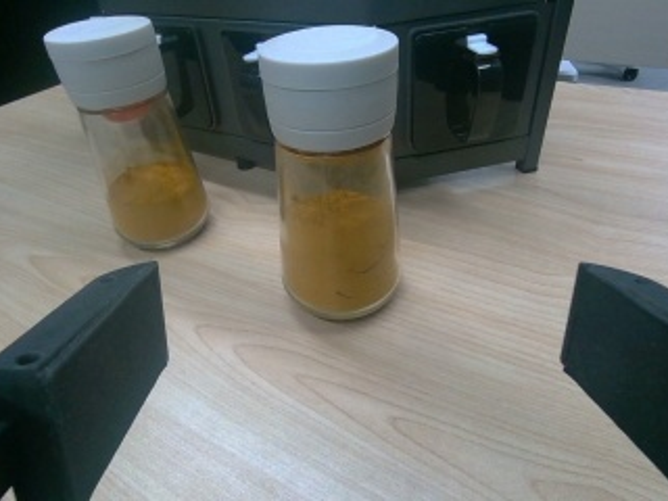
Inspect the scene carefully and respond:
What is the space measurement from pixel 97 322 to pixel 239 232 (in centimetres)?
26.3

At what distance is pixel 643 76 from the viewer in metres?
1.549

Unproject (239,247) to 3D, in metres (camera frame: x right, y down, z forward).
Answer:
(-0.067, -0.002, 0.317)

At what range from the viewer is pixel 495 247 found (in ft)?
0.978

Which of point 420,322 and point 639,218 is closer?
point 420,322

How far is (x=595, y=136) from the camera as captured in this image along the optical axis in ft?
1.340

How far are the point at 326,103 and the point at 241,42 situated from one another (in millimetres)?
188

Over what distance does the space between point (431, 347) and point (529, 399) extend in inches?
2.01

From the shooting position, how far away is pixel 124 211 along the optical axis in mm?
298

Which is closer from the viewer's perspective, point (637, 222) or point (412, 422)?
point (412, 422)

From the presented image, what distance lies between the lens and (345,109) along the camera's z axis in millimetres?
181

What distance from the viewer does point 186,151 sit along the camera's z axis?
1.007 ft

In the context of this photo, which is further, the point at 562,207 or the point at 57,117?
the point at 57,117

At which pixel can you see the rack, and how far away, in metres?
[464,84], 0.298 metres

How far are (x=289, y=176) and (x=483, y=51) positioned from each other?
0.513 feet

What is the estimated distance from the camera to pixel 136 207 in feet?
0.962

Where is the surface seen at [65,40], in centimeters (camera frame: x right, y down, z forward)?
(-14.1, -11.0, 23.4)

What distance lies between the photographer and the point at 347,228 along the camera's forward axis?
8.55 inches
